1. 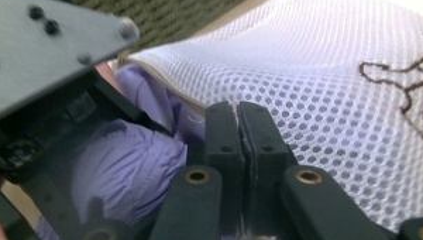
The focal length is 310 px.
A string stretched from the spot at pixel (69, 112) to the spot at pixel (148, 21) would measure 18.1 cm.
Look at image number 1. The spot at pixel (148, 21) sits 29.4 cm from the camera.
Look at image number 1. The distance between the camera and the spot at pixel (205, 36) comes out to 31.1 cm.
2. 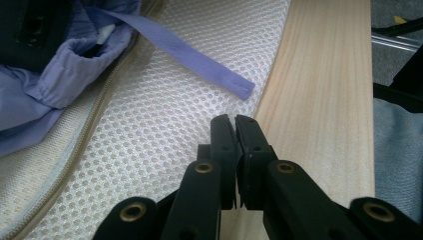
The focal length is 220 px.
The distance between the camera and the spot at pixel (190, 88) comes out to 11.2 cm.
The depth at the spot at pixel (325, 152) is 11.8 cm.
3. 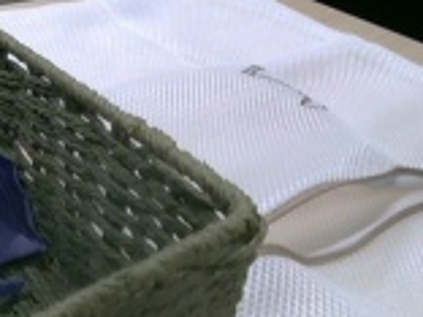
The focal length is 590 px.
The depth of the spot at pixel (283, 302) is 27.5 cm.
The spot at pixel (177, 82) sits 43.7 cm from the camera.
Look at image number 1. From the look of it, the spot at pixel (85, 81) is 13.4 cm from the camera.
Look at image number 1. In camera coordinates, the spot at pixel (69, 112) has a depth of 13.8 cm.
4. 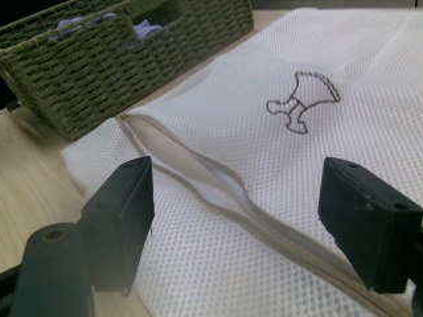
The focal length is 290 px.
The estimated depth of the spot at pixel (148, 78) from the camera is 40.7 cm.
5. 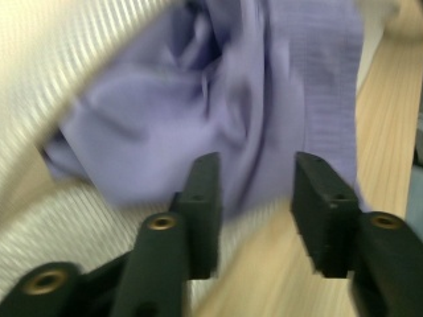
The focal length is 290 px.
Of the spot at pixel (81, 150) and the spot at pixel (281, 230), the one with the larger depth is the spot at pixel (281, 230).
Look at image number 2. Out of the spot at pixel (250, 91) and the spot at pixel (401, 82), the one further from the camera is the spot at pixel (401, 82).
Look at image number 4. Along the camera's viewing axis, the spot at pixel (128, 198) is 7.6 cm out.
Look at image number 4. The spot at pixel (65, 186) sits 29.5 cm from the camera.
